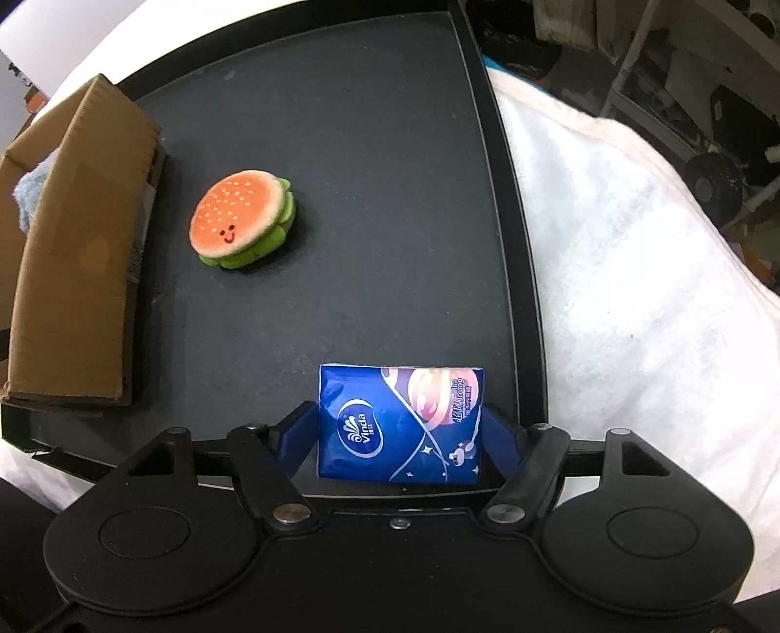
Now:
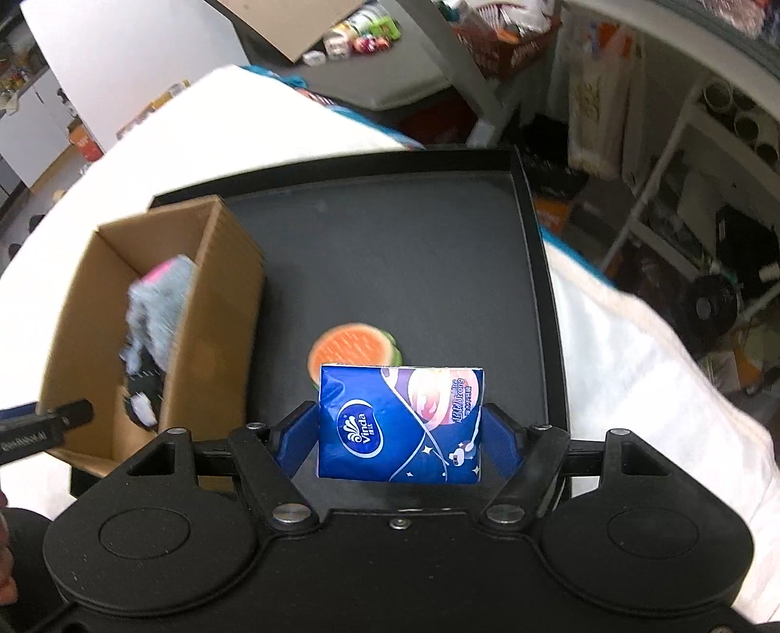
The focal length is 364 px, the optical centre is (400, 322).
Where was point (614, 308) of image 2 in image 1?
[590, 133]
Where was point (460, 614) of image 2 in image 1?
on the gripper
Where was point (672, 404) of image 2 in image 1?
[683, 261]
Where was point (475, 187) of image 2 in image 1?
[405, 27]
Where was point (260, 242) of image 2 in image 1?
[167, 125]
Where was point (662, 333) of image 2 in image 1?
[660, 168]
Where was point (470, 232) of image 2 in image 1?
[396, 66]
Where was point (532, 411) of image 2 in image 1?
[483, 262]
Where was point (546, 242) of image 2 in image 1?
[493, 68]
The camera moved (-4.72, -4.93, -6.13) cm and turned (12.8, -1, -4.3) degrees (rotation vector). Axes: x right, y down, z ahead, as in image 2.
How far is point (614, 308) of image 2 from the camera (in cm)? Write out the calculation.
In image 1: (590, 133)
Lens distortion: too large to triangulate
Depth by eye: about 24.5 cm
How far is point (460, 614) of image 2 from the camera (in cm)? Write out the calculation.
In image 1: it moves with the camera, so can't triangulate
Depth by eye: about 3.5 cm
